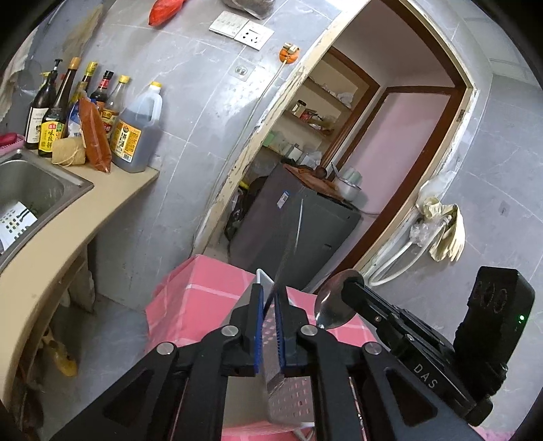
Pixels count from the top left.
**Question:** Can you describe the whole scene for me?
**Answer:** A black gripper reaches into a kitchen, over a table with a pink cloth and a white perforated holder with utensils in it. On the left, several bottles stand on a tan counter beside a metal sink. Behind the table are a grey tiled wall, a dark box-shaped object and a wood-framed opening with shelves beyond it.

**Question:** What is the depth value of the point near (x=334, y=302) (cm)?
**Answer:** Depth: 16.5 cm.

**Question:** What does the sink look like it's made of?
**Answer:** The sink looks like it's made of metal, probably stainless steel.

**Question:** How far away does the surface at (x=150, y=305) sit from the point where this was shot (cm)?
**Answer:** Around 40.6 cm.

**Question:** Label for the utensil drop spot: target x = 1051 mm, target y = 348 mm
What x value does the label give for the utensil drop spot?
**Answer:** The label gives an x value of 1051 mm.

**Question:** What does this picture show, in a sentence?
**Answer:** It shows a tilted view of a kitchen, with a black gripper in front of a white utensil holder on a pink-covered table and a sink and bottles off to the left.

